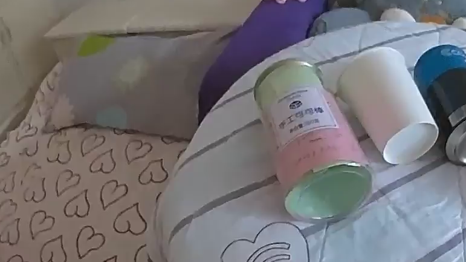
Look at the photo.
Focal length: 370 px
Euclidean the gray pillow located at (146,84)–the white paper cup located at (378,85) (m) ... 0.835
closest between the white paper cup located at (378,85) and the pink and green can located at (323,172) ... pink and green can
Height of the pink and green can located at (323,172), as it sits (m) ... 0.061
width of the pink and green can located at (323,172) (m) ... 0.058
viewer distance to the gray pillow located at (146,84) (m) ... 0.983
